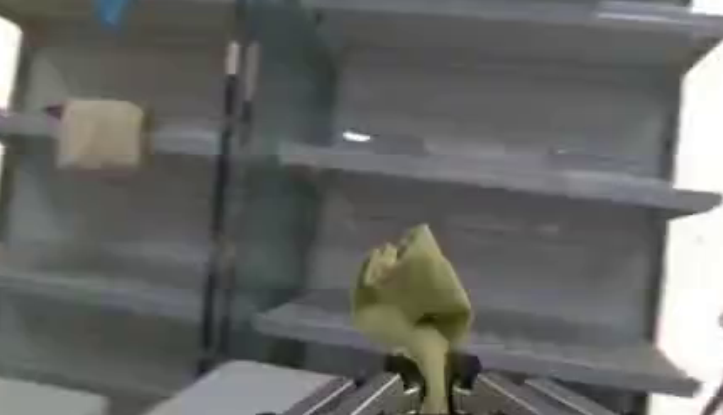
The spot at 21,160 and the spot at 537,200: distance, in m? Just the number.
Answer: 1.48
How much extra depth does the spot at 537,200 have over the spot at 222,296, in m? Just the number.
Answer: 0.33
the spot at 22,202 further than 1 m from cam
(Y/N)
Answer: Y
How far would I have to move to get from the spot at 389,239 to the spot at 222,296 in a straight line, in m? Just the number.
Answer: 0.53
